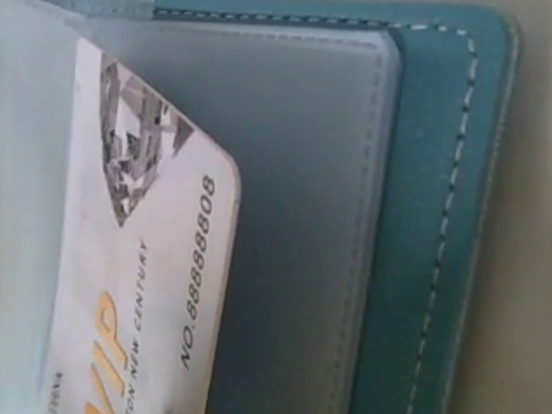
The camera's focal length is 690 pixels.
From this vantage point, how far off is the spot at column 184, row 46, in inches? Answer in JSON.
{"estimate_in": 4.0}
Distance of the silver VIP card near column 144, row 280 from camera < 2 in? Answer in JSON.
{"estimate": false}
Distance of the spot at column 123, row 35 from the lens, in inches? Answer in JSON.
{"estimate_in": 4.3}
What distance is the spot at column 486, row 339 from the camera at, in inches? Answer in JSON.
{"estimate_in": 3.4}
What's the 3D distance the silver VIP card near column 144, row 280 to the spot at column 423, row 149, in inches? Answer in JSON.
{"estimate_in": 1.7}
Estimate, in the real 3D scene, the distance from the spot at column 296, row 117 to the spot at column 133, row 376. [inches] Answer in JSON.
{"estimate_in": 1.8}
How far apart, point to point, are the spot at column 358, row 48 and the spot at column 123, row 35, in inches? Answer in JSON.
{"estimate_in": 1.7}
